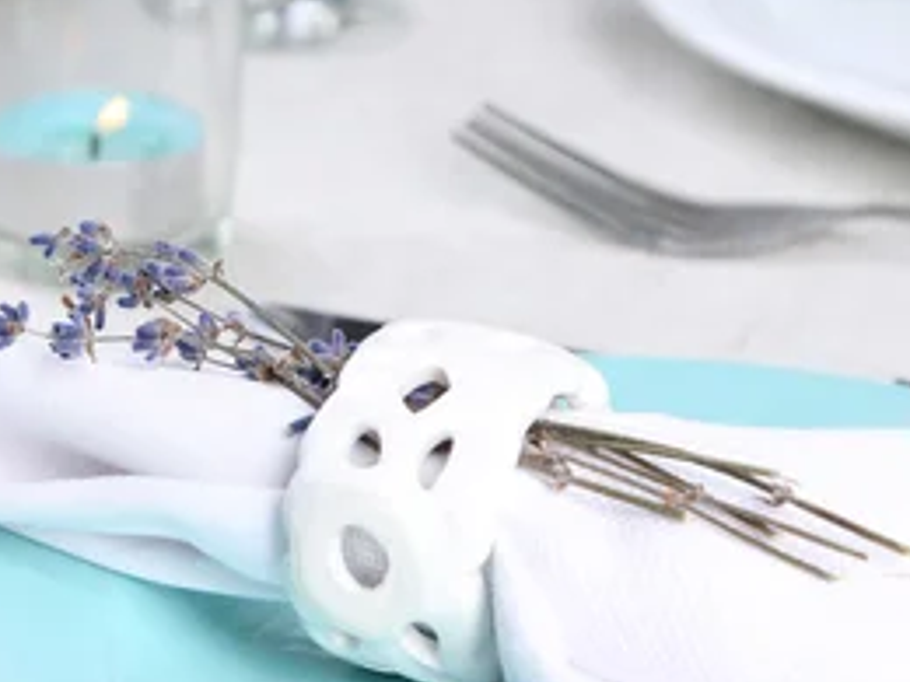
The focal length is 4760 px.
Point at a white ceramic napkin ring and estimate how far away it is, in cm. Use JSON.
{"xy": [418, 494], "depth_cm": 70.6}
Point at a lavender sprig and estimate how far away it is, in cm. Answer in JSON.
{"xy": [323, 361], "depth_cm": 73.5}
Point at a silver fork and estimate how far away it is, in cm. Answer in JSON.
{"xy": [666, 211], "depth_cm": 95.3}
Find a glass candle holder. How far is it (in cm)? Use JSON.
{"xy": [92, 29], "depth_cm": 94.8}
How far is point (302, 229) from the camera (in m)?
0.971
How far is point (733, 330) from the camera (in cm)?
91.4
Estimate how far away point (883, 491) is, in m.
0.720
